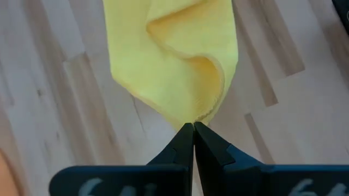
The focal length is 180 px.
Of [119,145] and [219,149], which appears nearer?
[219,149]

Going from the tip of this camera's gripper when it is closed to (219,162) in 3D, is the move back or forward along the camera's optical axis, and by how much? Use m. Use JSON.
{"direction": "back", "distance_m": 0.049}

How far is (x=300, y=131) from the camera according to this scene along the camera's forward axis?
0.210 m

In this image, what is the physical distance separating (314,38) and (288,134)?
0.118m

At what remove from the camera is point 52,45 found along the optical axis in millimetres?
279

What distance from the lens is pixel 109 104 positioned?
259 mm

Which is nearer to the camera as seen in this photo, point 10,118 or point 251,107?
point 251,107

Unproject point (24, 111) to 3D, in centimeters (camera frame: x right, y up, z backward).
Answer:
(-24.9, -1.9, -28.8)

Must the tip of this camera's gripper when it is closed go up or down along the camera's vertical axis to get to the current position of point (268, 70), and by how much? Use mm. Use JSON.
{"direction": "up", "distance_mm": 55}

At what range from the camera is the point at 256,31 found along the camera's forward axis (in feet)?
0.724

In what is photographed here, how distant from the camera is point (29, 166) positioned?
0.285 m

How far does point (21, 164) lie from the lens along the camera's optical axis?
0.945 ft

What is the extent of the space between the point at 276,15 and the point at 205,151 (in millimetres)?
220

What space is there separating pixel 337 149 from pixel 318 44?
4.93 inches

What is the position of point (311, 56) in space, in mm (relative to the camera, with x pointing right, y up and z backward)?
(162, 52, -208)

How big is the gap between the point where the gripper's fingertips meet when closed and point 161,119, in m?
0.138

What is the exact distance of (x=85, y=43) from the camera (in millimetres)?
268

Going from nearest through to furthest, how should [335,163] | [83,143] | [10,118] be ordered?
[335,163] < [83,143] < [10,118]

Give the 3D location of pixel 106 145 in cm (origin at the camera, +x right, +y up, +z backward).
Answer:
(-10.2, -6.7, -25.9)

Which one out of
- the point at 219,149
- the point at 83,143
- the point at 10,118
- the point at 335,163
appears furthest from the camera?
the point at 10,118

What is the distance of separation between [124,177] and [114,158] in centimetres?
24.5

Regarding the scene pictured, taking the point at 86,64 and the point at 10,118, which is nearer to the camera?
the point at 86,64

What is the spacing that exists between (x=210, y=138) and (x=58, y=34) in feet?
1.008

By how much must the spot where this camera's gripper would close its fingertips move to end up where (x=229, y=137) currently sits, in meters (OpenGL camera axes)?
(0.059, -0.029, -0.116)

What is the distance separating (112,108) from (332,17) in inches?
11.85

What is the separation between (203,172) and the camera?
0.083 metres

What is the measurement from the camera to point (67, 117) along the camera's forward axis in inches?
10.71
